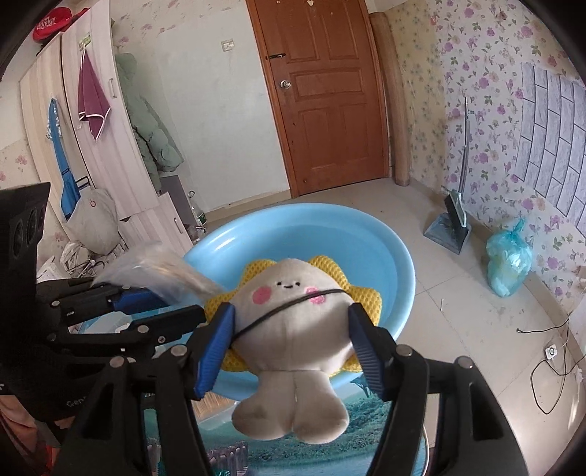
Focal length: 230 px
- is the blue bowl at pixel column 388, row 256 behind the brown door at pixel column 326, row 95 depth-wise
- No
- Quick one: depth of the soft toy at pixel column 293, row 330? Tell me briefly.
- 0.102 meters from the camera.
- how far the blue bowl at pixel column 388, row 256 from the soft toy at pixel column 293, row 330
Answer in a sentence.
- I'd say 0.147 meters.
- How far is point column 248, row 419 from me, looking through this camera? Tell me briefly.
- Close to 0.072 meters.
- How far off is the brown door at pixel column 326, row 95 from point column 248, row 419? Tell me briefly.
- About 1.729 meters, straight-line.
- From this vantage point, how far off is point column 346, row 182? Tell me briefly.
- Around 1.765 meters.
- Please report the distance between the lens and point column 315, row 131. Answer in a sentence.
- I'd estimate 1.485 meters.
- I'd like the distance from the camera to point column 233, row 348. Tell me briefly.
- About 0.112 meters.
